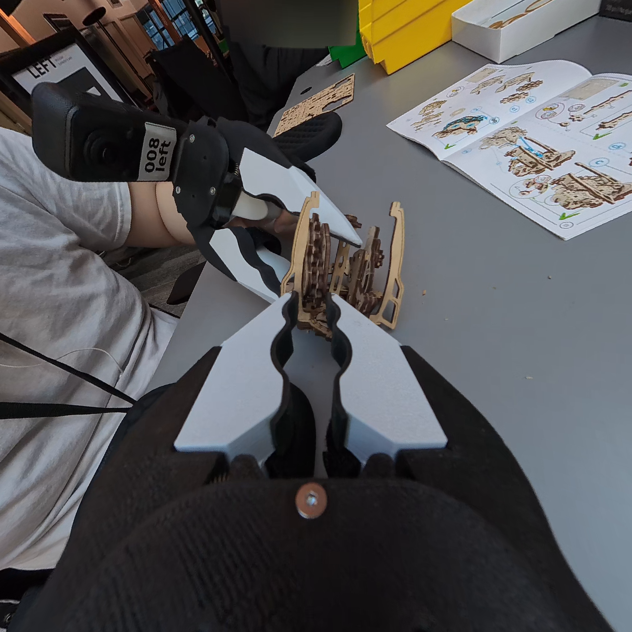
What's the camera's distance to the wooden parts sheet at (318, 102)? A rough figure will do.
About 57 centimetres.
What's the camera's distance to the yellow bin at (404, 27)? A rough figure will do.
About 43 centimetres.
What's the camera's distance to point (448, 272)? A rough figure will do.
About 19 centimetres.
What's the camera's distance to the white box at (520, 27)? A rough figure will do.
About 30 centimetres.
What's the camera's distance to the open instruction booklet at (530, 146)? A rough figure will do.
About 22 centimetres.
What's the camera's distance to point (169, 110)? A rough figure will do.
About 202 centimetres.
